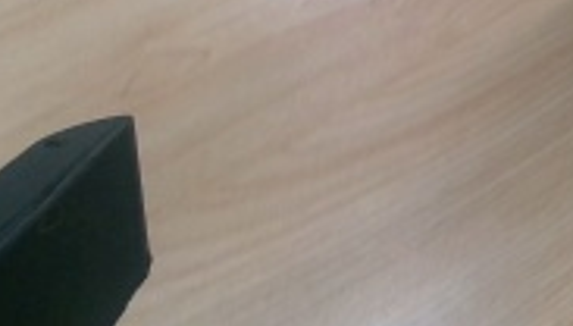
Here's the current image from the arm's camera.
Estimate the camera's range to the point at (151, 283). 19.8 cm
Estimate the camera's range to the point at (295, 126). 22.2 cm
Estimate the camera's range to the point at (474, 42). 23.6 cm
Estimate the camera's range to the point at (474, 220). 20.0 cm
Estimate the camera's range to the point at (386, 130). 21.9 cm
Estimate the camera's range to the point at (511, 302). 18.5 cm
